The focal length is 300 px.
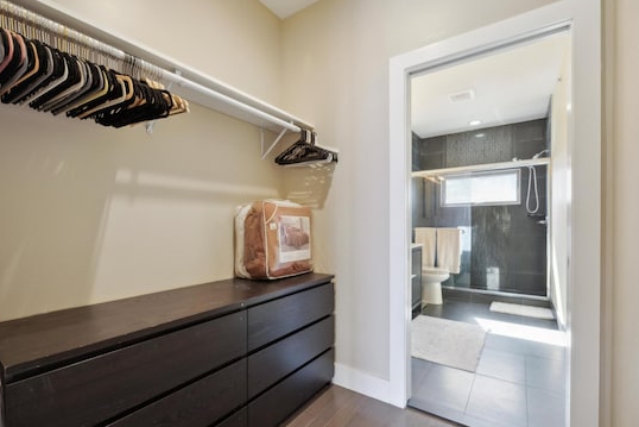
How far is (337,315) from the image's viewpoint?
2.04 metres

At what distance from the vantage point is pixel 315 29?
224cm

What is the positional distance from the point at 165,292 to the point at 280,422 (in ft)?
3.05

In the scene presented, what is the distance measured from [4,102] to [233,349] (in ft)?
4.05

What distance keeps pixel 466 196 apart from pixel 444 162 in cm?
56

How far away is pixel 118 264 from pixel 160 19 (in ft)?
4.21

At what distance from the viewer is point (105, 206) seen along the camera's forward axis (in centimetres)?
129

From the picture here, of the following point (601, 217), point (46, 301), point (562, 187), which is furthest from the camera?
point (562, 187)

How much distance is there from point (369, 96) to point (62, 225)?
179 cm

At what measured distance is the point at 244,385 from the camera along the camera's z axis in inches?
51.2

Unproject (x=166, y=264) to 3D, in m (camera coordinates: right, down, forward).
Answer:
(-0.81, 0.27, 1.52)

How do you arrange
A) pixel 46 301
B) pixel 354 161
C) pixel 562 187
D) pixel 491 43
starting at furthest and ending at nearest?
pixel 562 187 → pixel 354 161 → pixel 491 43 → pixel 46 301

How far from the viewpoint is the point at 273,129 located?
85.1 inches

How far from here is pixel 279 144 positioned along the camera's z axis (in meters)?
2.28

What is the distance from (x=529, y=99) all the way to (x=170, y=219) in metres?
3.87

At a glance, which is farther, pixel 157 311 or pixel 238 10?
pixel 238 10

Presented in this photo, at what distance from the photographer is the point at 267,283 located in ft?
5.59

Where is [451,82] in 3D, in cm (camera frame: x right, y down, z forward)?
(128, -127, 303)

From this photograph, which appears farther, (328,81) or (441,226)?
(441,226)

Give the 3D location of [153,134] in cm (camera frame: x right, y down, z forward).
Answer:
(-84, -39, 148)

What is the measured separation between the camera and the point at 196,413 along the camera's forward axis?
1.10m

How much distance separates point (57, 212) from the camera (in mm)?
1141

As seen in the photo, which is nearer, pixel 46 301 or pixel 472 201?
pixel 46 301
